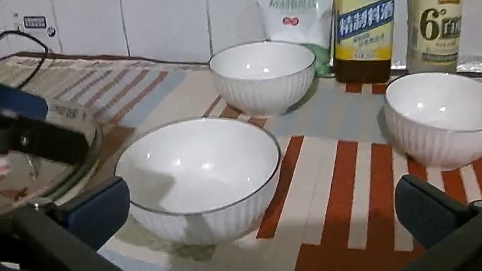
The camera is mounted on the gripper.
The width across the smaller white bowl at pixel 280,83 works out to 10.3 cm.
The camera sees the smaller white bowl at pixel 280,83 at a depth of 41.0 cm.
